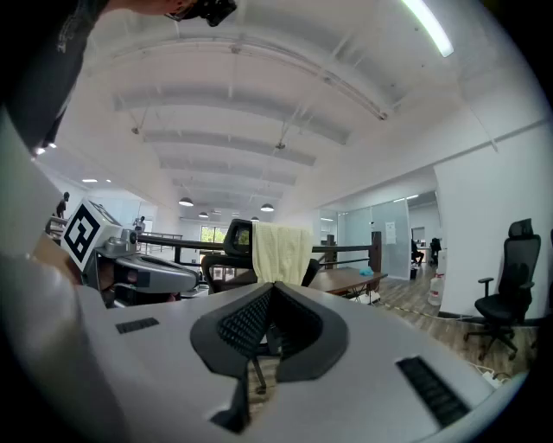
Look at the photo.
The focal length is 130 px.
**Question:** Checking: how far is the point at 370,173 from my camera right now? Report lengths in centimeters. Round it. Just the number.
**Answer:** 221

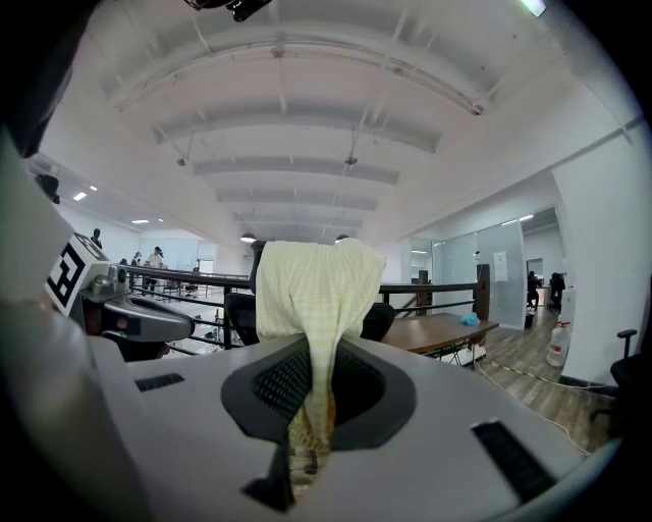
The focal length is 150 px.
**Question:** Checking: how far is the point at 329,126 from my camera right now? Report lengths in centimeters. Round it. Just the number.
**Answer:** 220

